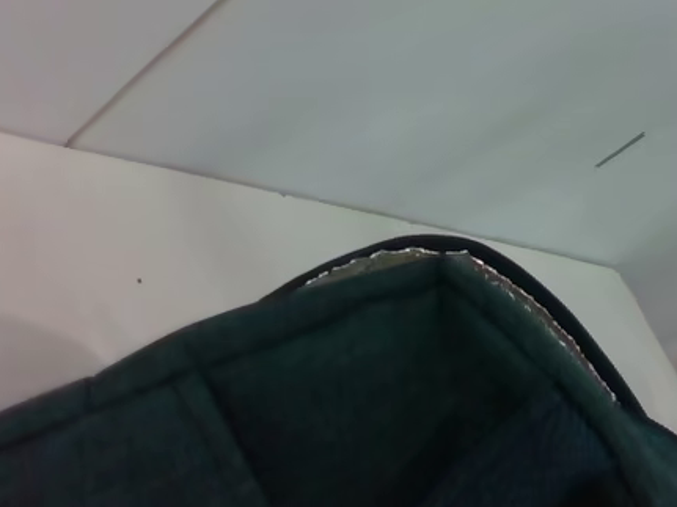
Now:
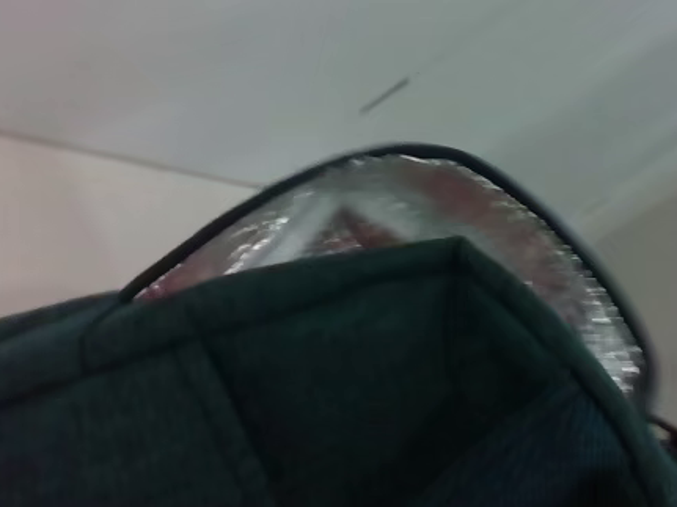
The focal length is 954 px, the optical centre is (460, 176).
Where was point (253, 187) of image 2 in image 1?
[493, 239]
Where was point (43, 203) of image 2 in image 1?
[323, 257]
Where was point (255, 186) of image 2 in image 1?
[495, 238]
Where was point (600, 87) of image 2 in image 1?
out of view
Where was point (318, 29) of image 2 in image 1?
[565, 89]
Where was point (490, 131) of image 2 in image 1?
out of view
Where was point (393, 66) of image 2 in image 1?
[633, 121]
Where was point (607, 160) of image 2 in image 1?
out of view
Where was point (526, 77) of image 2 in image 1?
out of view
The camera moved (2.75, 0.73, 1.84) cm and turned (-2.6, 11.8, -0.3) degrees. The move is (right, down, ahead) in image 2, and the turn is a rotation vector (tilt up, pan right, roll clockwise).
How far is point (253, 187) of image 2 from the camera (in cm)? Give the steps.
Match in image 1: (493, 239)
Lens distortion: small
With the camera's turn undone = (493, 239) rotated by (2.6, -11.8, 0.3) degrees = (295, 196)
Shift in x = 295 - 253 = 42 px
Pixels from centre = 295 - 460 = -165 px
Depth = (focal length * move right - pixels from centre * move ahead) / shift = (954 * 2.75 - (-165) * 1.84) / 42 = (2623.5 - (-303.6)) / 42 = 2927.1 / 42 = 69.7 cm
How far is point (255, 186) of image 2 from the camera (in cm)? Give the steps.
Match in image 1: (495, 238)
Lens distortion: small
With the camera's turn undone = (495, 238) rotated by (2.6, -11.8, 0.3) degrees = (297, 195)
Shift in x = 297 - 255 = 42 px
Pixels from centre = 297 - 460 = -163 px
Depth = (focal length * move right - pixels from centre * move ahead) / shift = (954 * 2.75 - (-163) * 1.84) / 42 = (2623.5 - (-299.92)) / 42 = 2923.42 / 42 = 69.6 cm
